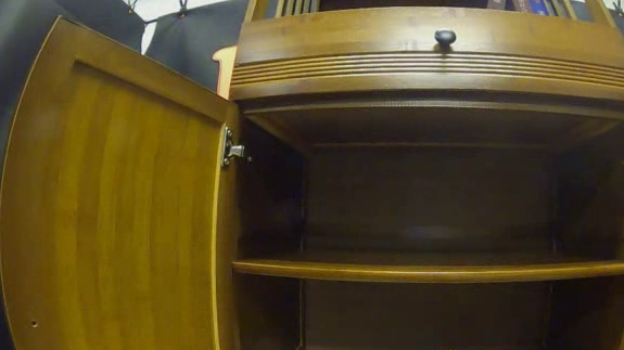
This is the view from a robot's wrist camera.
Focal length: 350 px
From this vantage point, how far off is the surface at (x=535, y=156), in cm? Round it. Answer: In this image, the depth of the surface at (x=535, y=156) is roughly 64 cm.
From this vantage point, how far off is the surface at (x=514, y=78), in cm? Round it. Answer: In this image, the depth of the surface at (x=514, y=78) is roughly 36 cm.
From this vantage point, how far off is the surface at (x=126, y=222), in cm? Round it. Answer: In this image, the depth of the surface at (x=126, y=222) is roughly 28 cm.
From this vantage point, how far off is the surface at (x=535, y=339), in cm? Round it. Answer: In this image, the depth of the surface at (x=535, y=339) is roughly 60 cm.
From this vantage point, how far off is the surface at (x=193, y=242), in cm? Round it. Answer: In this image, the depth of the surface at (x=193, y=242) is roughly 37 cm.
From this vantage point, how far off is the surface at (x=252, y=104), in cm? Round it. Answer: In this image, the depth of the surface at (x=252, y=104) is roughly 45 cm.
